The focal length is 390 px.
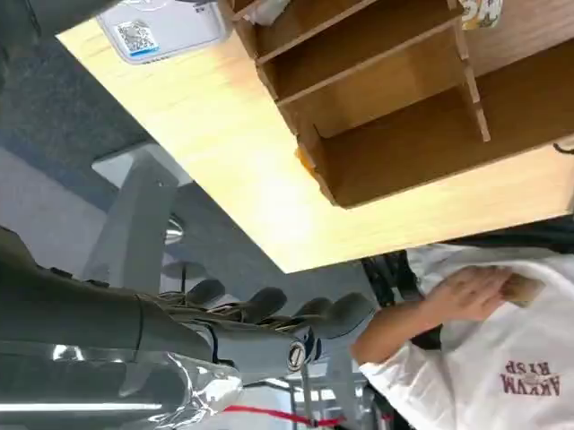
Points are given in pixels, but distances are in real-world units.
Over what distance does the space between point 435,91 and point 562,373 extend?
1.918ft

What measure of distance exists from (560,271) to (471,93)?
65.6cm

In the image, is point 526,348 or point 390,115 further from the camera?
point 526,348

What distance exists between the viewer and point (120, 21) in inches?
9.65

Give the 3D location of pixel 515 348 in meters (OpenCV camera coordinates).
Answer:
(0.381, 0.226, 0.680)

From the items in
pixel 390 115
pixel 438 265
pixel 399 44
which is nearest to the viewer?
pixel 399 44

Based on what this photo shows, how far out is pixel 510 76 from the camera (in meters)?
0.266

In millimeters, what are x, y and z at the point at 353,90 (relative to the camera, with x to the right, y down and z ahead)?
(47, -89, 282)

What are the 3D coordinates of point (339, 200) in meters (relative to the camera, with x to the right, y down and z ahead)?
(0.036, -0.010, 0.276)

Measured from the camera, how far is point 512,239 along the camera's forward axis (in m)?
0.829

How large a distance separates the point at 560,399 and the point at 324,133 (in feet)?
1.981

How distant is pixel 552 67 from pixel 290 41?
0.167 meters

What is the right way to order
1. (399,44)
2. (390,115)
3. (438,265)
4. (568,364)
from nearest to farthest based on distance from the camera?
(399,44)
(390,115)
(568,364)
(438,265)

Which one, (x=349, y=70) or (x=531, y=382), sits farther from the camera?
(x=531, y=382)

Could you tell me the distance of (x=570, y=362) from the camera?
64.2 centimetres

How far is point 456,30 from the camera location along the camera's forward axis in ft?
0.687

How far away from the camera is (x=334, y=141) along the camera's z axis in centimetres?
31.0

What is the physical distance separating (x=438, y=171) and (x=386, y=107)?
7.1 cm

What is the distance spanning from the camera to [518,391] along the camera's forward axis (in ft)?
2.118

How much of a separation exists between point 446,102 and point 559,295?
0.599 meters

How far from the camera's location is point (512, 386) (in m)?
0.653

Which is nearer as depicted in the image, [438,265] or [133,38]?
[133,38]

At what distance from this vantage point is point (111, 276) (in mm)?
1212
